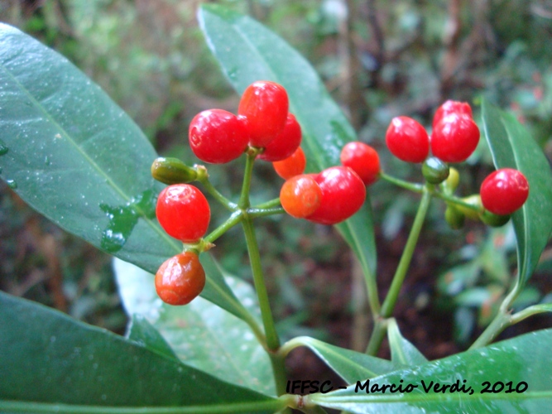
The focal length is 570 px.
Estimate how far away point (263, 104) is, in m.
0.066
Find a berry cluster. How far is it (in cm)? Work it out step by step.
Position in the image: (457, 150)
Edge pixels: (397, 117), (511, 213)
Size in pixels = sqrt((511 - 397)^2 + (213 - 117)^2) = 149 px
Actual size ≈ 2.0 cm
Distance = focal length * actual size / size in pixels = 570 * 2.0 / 149 = 7.7 cm
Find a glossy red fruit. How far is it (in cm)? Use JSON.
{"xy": [263, 111], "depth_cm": 6.6}
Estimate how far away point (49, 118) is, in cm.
7.2
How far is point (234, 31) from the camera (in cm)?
9.6
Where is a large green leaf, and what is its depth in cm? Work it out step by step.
Position in the image: (304, 101)
Edge pixels: (210, 4), (374, 272)
Size in pixels = sqrt((374 - 210)^2 + (272 - 4)^2) = 314 px
Actual size ≈ 5.3 cm
Distance = focal length * actual size / size in pixels = 570 * 5.3 / 314 = 9.6 cm
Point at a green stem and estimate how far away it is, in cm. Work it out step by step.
Position in the image: (265, 305)
Edge pixels: (245, 215), (283, 392)
Size in pixels = sqrt((283 - 245)^2 + (392 - 215)^2) = 181 px
Actual size ≈ 2.2 cm
Distance = focal length * actual size / size in pixels = 570 * 2.2 / 181 = 6.9 cm
